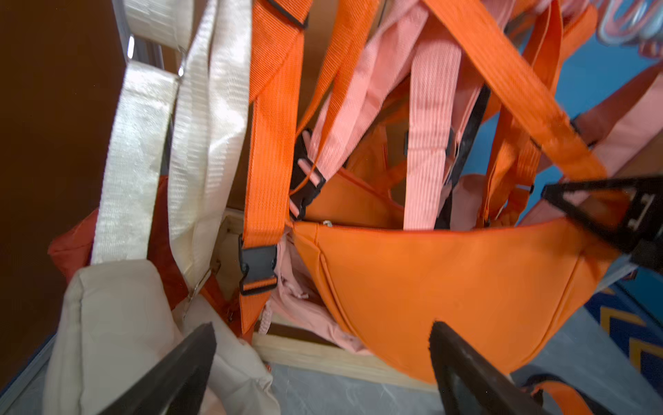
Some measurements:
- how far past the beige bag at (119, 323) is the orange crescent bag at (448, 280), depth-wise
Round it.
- about 11 cm
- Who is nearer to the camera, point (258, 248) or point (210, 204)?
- point (210, 204)
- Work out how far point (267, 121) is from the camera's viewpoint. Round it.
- about 22 cm
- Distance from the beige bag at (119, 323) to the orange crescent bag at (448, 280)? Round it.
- about 29 cm
